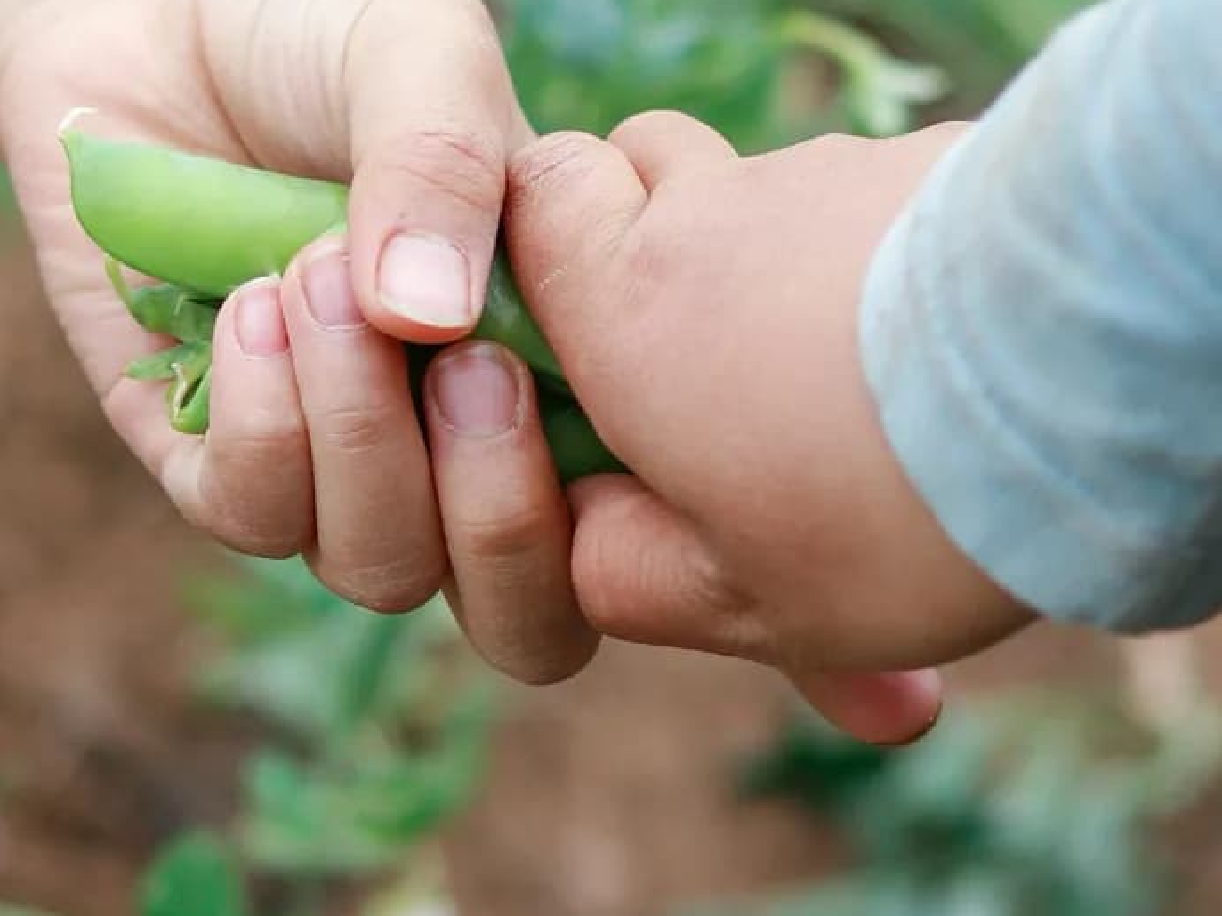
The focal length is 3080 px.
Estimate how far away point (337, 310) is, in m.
0.331
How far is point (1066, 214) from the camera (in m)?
0.290
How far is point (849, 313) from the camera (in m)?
0.308
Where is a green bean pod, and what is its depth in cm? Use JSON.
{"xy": [258, 242], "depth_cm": 34.5}
